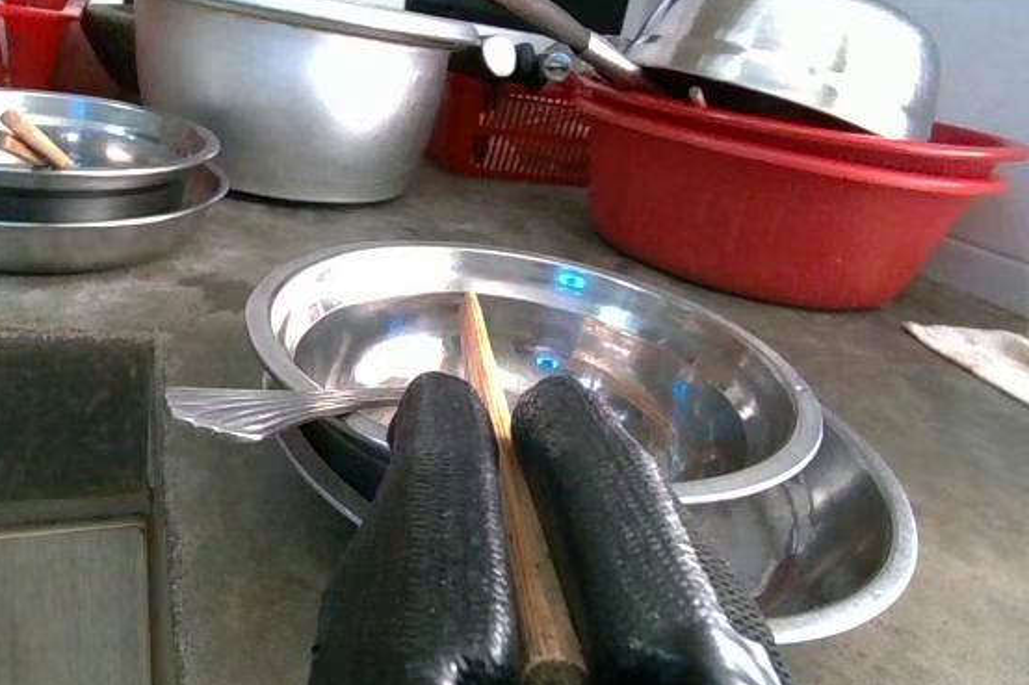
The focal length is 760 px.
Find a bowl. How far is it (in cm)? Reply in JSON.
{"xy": [350, 314], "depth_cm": 24.4}
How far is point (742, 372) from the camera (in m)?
0.229
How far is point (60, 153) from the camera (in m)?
0.296
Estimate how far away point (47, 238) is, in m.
0.297
